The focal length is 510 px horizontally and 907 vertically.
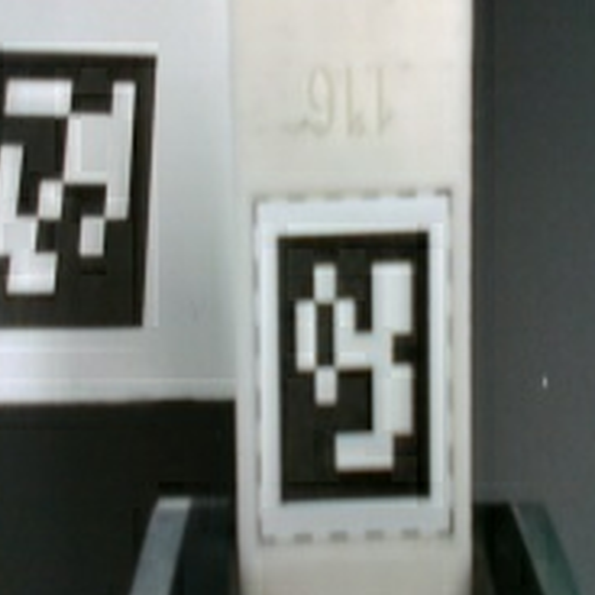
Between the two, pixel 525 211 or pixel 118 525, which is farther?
pixel 525 211

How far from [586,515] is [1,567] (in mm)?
151

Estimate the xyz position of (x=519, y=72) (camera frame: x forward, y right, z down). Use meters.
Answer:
(0.161, 0.071, -0.041)

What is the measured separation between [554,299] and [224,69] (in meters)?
0.106

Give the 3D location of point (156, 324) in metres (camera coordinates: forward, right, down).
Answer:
(0.142, -0.038, 0.004)

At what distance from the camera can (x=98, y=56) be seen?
15.6 centimetres

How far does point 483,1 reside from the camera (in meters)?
0.165

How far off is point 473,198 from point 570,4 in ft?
0.184

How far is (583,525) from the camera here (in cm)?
13.6

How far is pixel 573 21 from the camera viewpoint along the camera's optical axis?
0.543 feet

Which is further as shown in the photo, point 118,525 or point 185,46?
point 185,46

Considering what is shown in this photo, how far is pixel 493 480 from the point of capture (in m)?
0.138

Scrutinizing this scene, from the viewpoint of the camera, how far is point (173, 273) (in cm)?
14.5

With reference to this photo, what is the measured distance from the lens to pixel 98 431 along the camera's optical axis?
0.136 metres

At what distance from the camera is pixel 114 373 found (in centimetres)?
13.9

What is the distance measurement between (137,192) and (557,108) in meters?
0.131

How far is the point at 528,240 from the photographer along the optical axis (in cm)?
15.1

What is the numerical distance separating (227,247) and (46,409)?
0.052 meters

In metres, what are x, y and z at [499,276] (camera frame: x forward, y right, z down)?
(0.148, 0.059, -0.003)

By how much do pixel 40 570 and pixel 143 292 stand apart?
4.6cm
